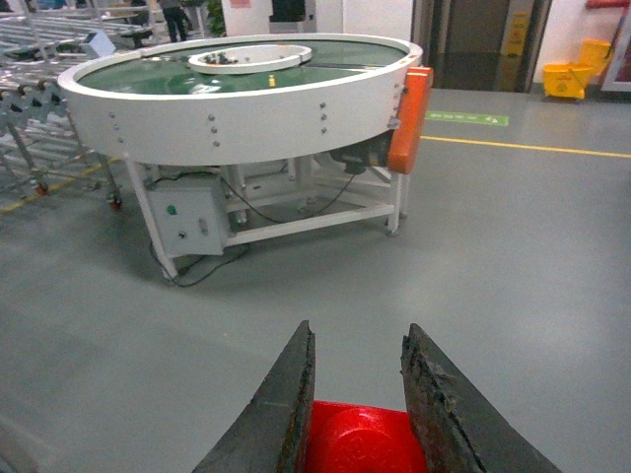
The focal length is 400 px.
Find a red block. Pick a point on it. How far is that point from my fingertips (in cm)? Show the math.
Where the fingertips would meet: at (356, 336), depth ≈ 10.1 cm
Red block: at (360, 441), depth ≈ 8.1 cm
Ahead = object depth - fingertip depth = 8.1 - 10.1 = -2.0 cm
Right of the fingertips ≈ -0.1 cm
Down from the fingertips ≈ 1.7 cm
Total distance = sqrt(ahead^2 + right^2 + down^2) = sqrt((-2.0)^2 + (-0.1)^2 + 1.7^2) = 2.6 cm
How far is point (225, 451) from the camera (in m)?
0.061
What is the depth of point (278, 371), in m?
0.078
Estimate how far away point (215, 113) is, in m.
1.314
